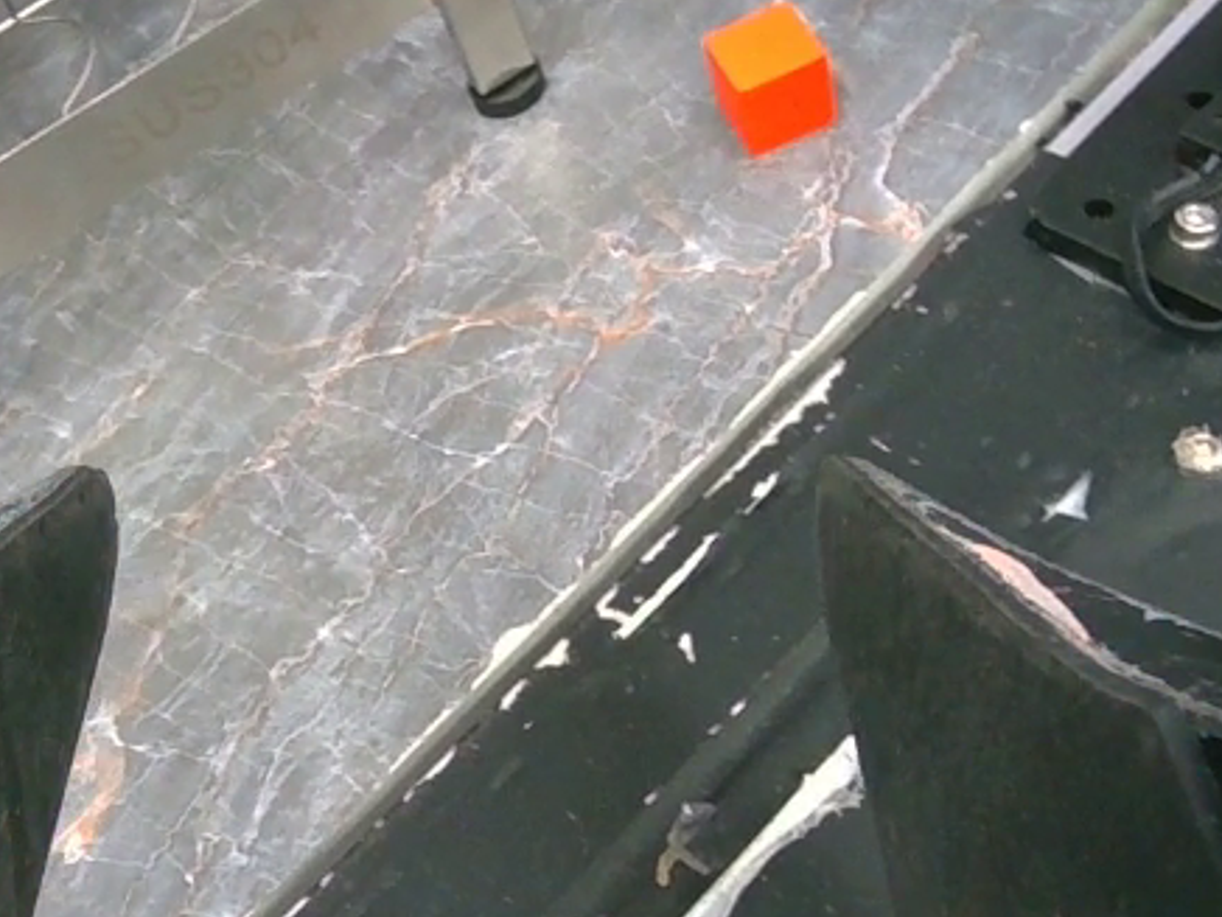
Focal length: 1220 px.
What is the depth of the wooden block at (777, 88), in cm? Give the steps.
Real size ≈ 3.6 cm
Edge pixels: (745, 17), (800, 139)
Size in pixels = √((800 − 745)² + (139 − 17)²) = 134 px
Depth = focal length × real size / size in pixels = 1220 × 3.6 / 134 = 32.8 cm
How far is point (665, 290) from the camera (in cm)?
31.1
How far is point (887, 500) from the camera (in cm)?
12.7
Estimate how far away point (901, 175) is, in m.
0.31
